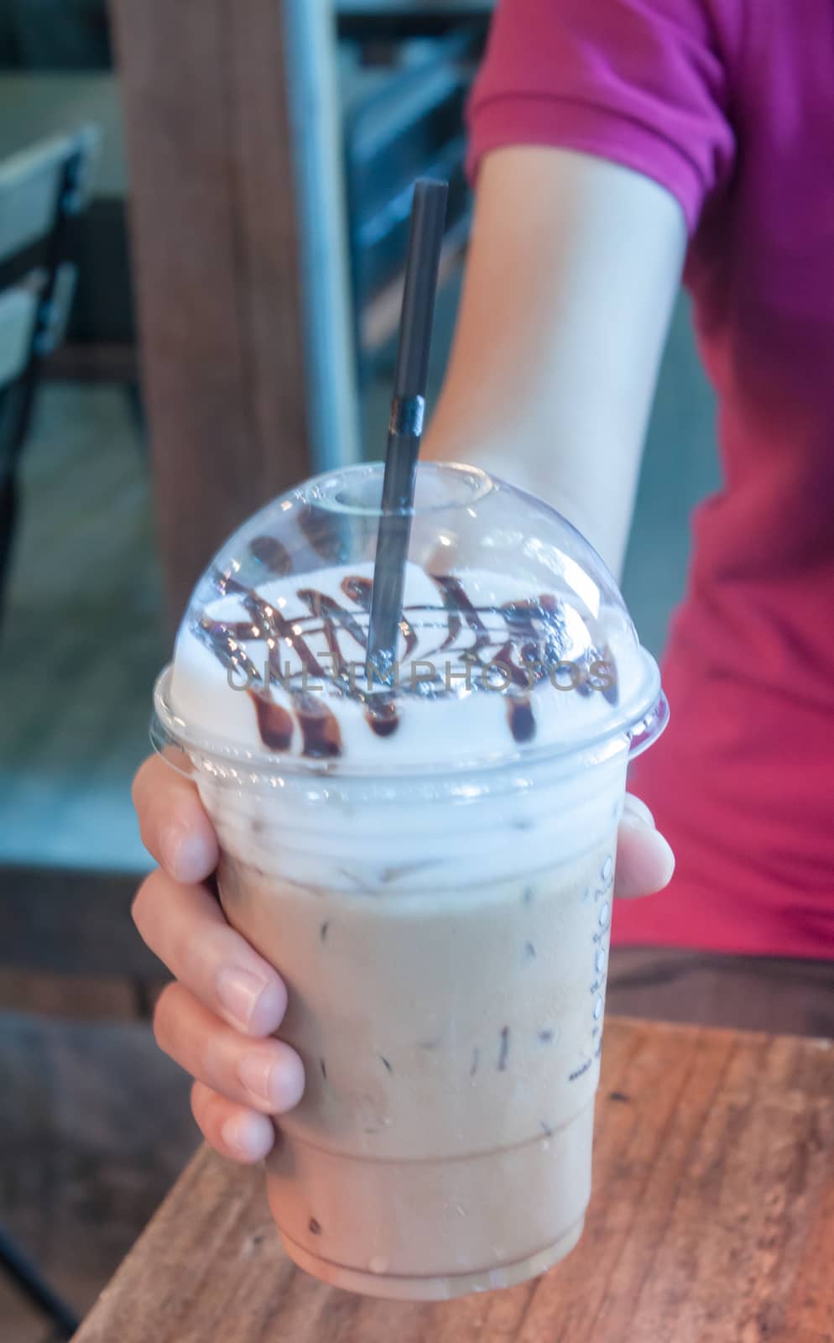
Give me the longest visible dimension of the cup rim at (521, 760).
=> ~9.6 centimetres.
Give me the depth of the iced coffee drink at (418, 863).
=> ~40.3 centimetres.
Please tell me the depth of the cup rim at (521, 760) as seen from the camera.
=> ~40.0 centimetres.
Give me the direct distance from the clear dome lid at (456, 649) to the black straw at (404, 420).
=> ~4.7 centimetres.
